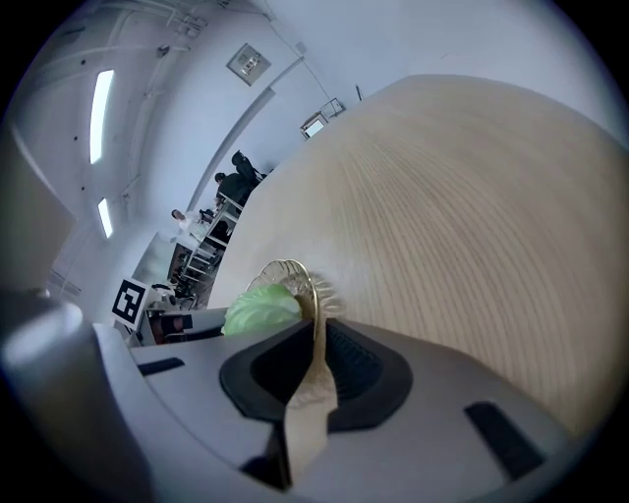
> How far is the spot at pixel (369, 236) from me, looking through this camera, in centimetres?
18.3
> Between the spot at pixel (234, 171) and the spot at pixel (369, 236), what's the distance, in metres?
3.359
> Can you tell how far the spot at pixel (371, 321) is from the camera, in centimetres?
13.4
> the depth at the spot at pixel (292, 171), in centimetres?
52.9
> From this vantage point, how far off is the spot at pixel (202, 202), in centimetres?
301.5
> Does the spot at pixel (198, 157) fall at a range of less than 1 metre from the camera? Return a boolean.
False
